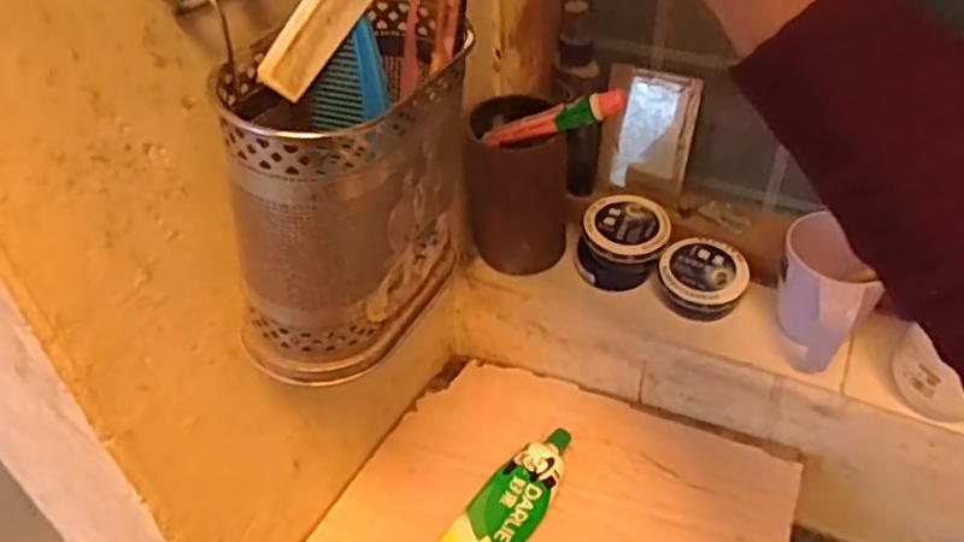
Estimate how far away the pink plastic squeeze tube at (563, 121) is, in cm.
59.7
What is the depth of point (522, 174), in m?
0.613
